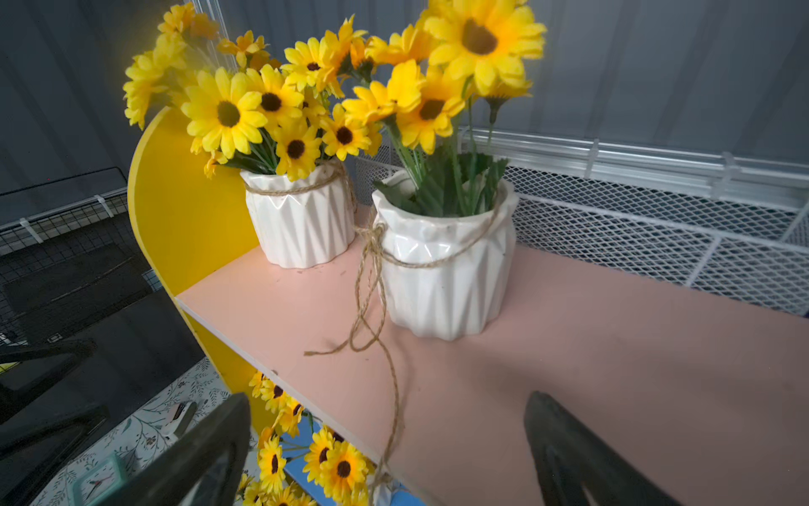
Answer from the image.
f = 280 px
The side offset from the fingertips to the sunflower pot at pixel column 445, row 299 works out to 2.9 centimeters right.
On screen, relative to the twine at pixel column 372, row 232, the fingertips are lower.
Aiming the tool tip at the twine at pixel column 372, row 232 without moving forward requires 1.3 centimeters left and 2.3 centimeters up.
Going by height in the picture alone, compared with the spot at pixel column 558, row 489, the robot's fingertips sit higher.
